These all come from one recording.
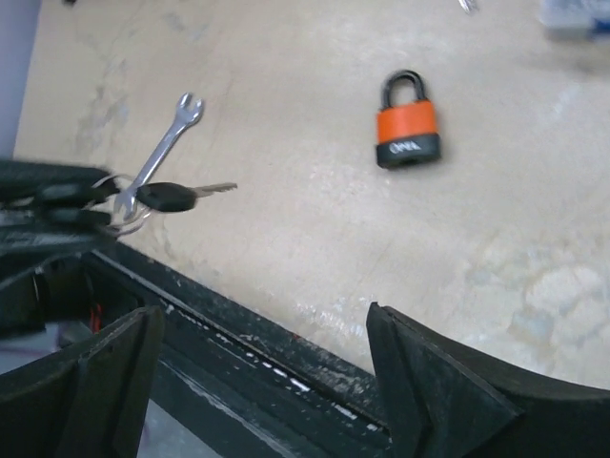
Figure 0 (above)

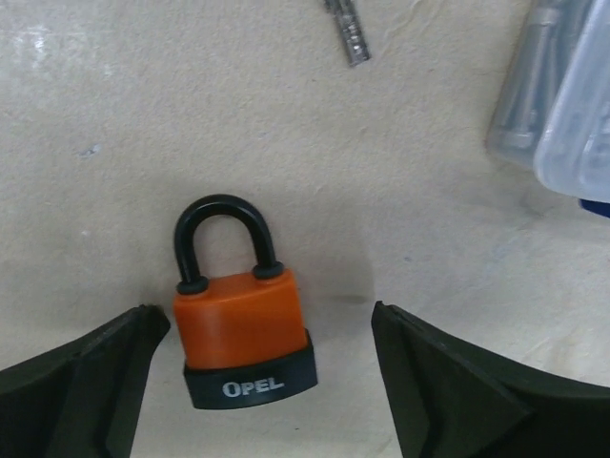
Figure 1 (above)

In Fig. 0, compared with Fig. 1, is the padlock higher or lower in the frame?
Higher
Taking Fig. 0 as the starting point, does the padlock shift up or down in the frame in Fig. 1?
Down
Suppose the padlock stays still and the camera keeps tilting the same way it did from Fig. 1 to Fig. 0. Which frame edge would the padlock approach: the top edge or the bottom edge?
The top edge
